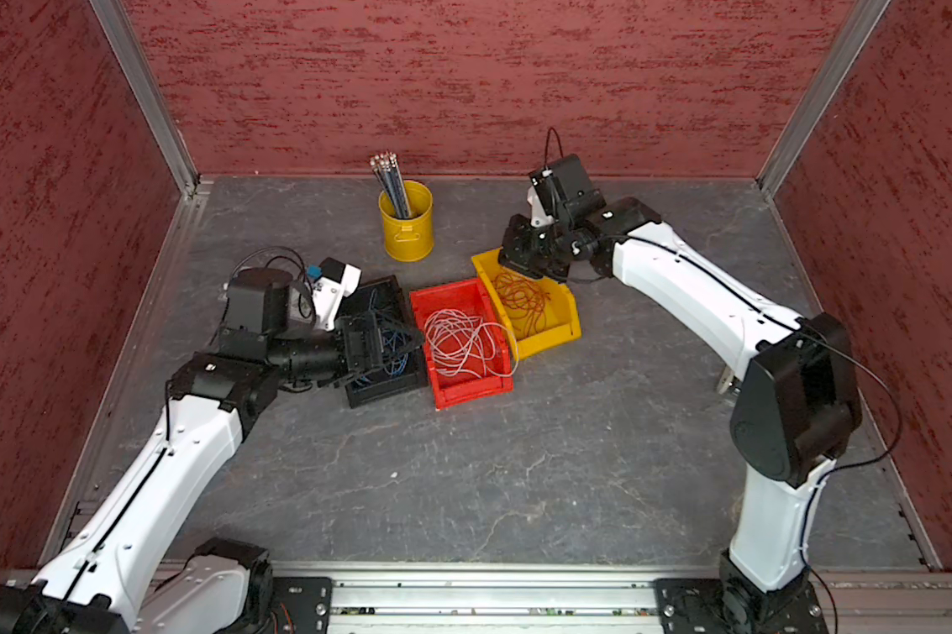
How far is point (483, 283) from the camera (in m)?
0.985
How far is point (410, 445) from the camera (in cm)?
89.3
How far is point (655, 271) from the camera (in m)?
0.596
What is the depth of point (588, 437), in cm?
90.0
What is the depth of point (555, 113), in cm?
114.6
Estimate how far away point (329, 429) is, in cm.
89.8
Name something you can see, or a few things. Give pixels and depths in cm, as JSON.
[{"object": "blue cable", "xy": [391, 342], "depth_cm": 94.9}, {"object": "white cable tangle", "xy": [488, 442], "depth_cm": 89.8}, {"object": "black plastic bin", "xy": [401, 351], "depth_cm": 69.7}, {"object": "yellow plastic bin", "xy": [540, 313], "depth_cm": 103.7}, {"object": "yellow metal cup", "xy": [412, 238], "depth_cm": 104.4}, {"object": "bundle of metal rods", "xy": [386, 165], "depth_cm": 100.7}]
